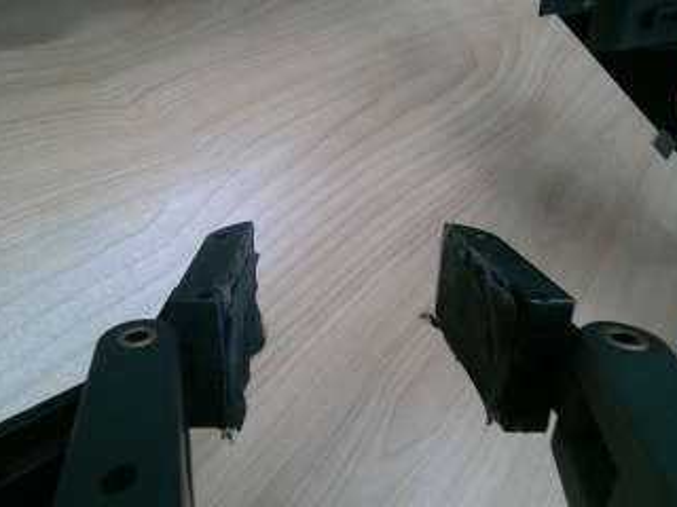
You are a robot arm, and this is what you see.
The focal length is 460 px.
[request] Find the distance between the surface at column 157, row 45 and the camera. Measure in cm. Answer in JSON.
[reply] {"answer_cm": 20.7}
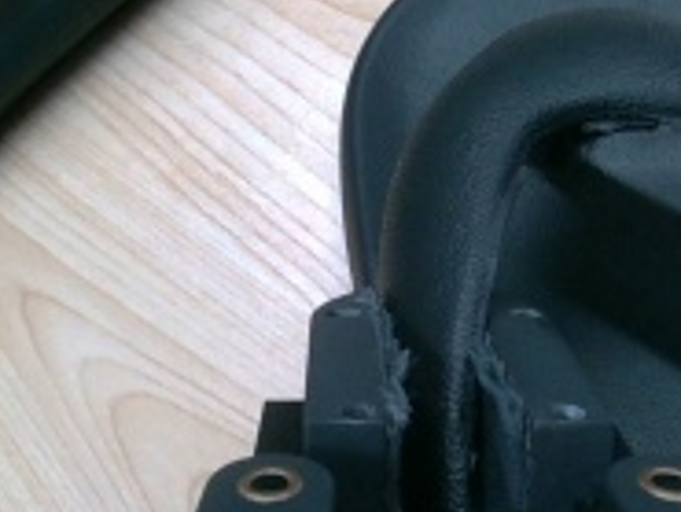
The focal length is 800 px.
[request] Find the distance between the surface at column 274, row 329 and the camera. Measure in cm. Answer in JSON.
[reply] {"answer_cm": 17.8}
